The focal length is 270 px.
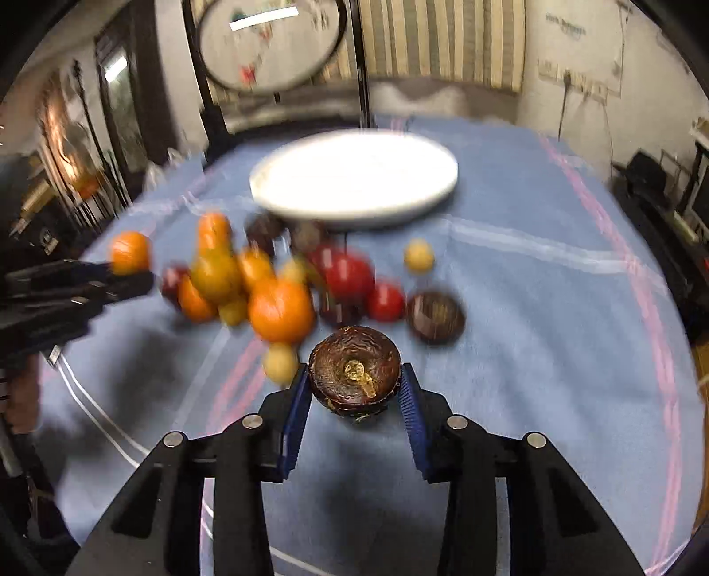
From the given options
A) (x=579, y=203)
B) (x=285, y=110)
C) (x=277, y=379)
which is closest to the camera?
(x=277, y=379)

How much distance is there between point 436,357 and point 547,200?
0.290 metres

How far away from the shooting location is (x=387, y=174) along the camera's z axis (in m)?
0.331

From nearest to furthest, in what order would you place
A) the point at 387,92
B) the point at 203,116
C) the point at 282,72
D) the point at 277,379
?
the point at 277,379
the point at 282,72
the point at 203,116
the point at 387,92

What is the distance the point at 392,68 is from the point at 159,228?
97.2 cm

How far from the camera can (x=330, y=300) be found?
0.577 ft

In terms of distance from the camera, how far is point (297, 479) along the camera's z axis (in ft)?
0.411

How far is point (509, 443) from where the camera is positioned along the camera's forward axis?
6.7cm

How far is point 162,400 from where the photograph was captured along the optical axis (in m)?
0.159

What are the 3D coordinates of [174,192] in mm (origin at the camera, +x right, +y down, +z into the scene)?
(-349, -209, 409)

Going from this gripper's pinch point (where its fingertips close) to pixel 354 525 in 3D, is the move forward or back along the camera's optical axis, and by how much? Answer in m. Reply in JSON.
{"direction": "back", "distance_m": 0.023}

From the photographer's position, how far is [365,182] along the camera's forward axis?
0.322 m

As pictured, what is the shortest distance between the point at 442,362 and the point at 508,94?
1.147m

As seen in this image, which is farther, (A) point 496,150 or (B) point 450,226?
(A) point 496,150

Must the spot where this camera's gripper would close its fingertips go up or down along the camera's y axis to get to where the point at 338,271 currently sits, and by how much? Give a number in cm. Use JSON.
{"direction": "up", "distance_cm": 5.4}

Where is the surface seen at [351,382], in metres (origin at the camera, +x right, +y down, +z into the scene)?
(-0.002, 0.034, 0.110)

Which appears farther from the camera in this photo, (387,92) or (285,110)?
(285,110)

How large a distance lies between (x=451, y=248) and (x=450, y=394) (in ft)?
0.450

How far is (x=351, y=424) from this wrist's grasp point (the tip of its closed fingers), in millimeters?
38

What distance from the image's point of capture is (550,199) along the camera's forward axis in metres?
0.281

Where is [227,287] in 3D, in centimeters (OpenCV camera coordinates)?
(-9.0, -1.0, 17.6)

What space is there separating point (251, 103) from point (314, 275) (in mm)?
1351

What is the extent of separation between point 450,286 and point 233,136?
0.564 meters

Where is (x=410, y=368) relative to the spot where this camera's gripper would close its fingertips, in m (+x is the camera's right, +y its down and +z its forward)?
(0.022, -0.007, -0.016)

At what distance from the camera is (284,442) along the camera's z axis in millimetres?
70

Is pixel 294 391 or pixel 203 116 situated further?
pixel 203 116

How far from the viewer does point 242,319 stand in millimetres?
196
